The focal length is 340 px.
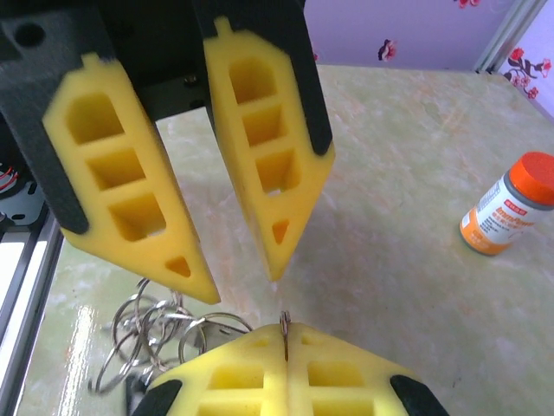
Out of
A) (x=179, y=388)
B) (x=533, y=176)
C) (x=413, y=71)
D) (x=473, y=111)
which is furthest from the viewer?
(x=413, y=71)

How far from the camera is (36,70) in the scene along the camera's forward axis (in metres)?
0.07

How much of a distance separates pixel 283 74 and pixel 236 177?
0.104 ft

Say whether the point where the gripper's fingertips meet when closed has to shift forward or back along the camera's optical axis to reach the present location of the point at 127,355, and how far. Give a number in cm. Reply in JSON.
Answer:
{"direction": "forward", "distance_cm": 16.6}

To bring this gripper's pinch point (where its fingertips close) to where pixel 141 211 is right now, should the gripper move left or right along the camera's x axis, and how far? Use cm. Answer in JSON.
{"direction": "left", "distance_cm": 3.7}

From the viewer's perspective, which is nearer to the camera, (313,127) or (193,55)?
(313,127)

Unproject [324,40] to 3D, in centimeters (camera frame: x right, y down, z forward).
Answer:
(8.5, -32.0, 63.9)

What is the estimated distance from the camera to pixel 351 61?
681mm

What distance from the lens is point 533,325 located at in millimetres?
323

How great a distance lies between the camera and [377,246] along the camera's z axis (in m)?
0.36

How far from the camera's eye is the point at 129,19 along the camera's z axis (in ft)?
0.29

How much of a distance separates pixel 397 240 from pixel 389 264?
1.37 inches

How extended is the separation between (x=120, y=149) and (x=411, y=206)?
0.38 meters

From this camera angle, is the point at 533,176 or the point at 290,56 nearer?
the point at 290,56

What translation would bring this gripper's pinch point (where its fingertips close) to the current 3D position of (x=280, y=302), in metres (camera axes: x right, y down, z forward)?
(0.000, 0.048, 0.210)

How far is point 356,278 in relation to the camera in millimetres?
329

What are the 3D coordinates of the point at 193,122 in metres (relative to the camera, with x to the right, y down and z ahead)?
(-0.112, -0.112, 0.439)

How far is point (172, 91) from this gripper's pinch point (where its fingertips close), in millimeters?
93

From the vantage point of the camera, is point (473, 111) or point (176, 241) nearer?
point (176, 241)

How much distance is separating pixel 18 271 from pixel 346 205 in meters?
0.32

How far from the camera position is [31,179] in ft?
1.11

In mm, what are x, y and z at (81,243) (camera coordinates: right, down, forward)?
(-45, 8, 77)

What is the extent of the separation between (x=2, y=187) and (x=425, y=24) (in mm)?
715

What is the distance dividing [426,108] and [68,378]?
0.56 m

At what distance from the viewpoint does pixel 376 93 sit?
0.54m

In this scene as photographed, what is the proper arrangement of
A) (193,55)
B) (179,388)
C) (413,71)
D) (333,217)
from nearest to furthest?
(179,388) → (193,55) → (333,217) → (413,71)

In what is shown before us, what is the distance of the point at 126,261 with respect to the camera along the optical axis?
79mm
